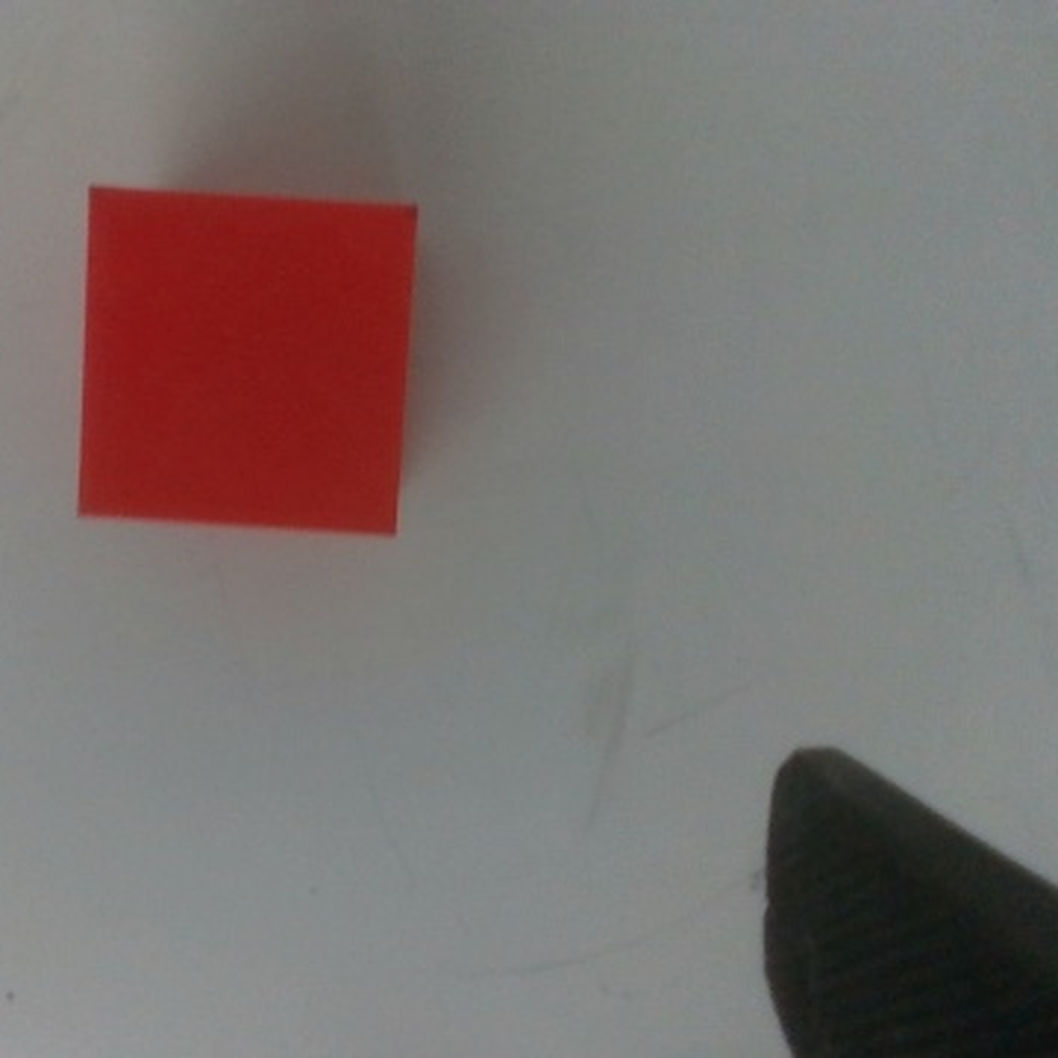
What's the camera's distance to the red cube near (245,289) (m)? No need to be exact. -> 0.19 metres
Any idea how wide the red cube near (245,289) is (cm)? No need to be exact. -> 5 centimetres
